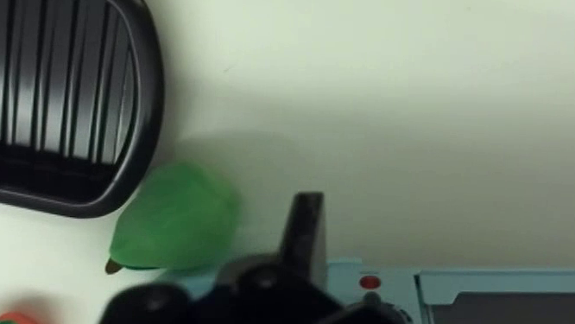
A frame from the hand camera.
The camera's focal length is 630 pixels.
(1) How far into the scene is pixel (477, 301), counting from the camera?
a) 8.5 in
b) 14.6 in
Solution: b) 14.6 in
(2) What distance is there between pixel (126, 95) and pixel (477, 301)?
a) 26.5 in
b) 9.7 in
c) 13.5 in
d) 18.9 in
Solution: b) 9.7 in
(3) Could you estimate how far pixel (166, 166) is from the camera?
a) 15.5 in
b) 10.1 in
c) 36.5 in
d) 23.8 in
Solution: a) 15.5 in
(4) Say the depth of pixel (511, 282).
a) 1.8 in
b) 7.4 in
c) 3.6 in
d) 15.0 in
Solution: d) 15.0 in
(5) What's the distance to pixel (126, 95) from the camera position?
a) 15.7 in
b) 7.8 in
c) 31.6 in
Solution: a) 15.7 in
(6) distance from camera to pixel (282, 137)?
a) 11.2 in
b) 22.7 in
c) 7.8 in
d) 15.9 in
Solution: d) 15.9 in
